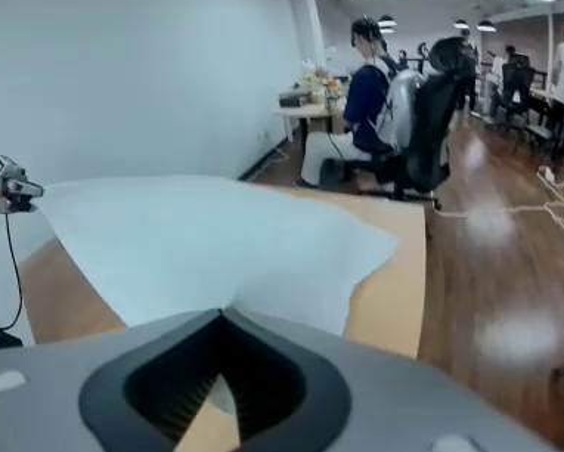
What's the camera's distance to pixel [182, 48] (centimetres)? Depth: 128.9 cm.
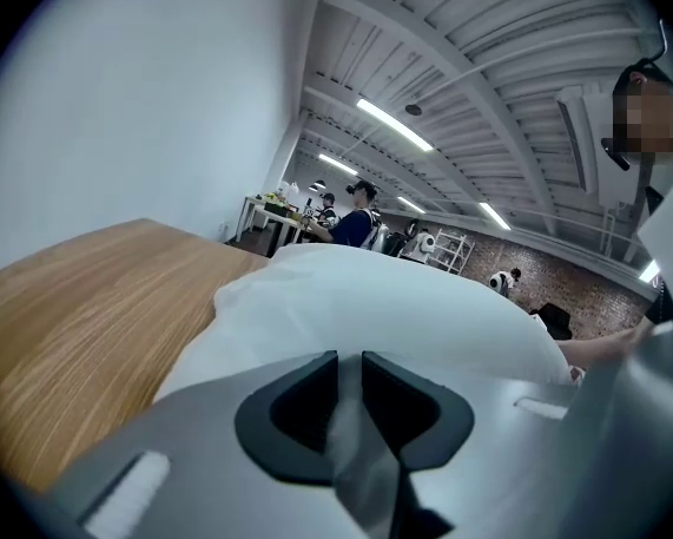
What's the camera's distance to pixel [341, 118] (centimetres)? Depth: 312.4 cm.
